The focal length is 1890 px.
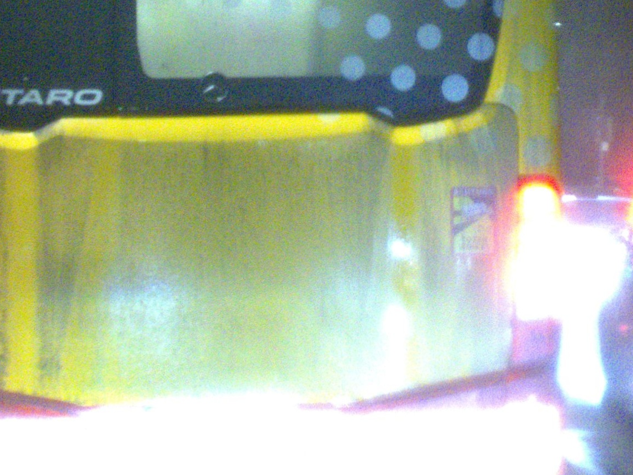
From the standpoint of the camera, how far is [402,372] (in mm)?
6560

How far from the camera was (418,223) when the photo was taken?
6521mm

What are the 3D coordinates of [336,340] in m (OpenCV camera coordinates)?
(0.07, 0.35, 6.53)

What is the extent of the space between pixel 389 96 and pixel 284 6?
48 cm

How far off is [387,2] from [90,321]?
1502mm

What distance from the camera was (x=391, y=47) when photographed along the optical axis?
6.56 meters

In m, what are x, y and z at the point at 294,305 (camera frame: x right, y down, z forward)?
(-0.07, 0.23, 6.53)

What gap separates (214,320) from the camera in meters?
6.51

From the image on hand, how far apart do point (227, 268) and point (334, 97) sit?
2.29ft

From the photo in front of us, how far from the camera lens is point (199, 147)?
6.52 meters

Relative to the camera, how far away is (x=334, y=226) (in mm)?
6555

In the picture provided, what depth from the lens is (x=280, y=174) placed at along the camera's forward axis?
652 centimetres

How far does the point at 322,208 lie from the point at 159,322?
68 centimetres

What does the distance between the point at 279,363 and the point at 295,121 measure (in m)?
0.84

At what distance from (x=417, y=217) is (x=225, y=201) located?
67 centimetres

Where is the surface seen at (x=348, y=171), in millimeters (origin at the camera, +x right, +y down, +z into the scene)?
(110, -225, 6540)

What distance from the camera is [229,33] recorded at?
21.3 ft

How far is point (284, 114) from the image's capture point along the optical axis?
256 inches
